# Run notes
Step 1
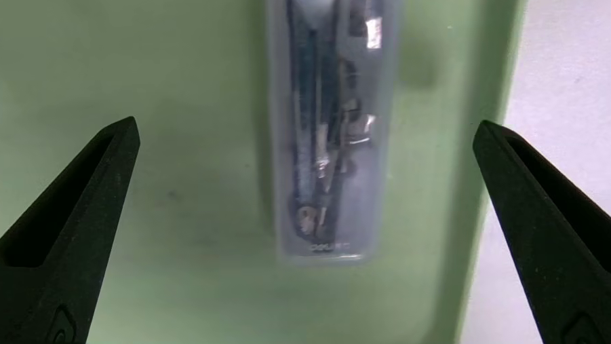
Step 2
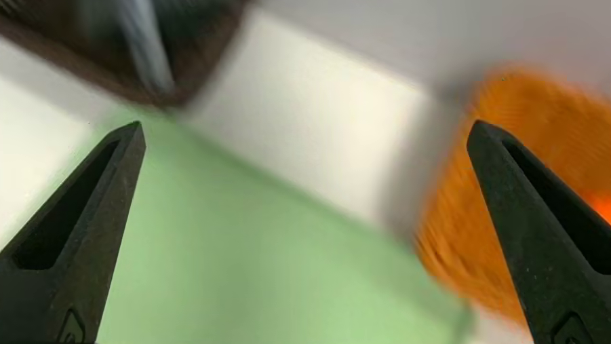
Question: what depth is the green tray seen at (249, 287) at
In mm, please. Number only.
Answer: 383

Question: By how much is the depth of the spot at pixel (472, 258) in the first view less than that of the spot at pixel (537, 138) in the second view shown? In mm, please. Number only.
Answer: 230

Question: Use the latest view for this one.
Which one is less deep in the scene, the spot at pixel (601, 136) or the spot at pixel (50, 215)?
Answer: spot at pixel (50, 215)

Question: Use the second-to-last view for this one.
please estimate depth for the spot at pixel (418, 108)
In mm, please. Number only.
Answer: 149

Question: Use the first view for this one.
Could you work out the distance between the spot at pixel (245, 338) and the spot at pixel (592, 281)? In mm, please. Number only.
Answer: 152

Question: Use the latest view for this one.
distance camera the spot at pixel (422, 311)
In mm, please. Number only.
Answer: 388

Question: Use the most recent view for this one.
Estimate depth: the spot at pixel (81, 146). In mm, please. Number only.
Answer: 417

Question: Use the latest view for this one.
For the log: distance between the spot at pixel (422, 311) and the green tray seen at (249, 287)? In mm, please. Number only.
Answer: 149

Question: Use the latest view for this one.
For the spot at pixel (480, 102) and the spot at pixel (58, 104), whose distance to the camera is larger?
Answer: spot at pixel (58, 104)

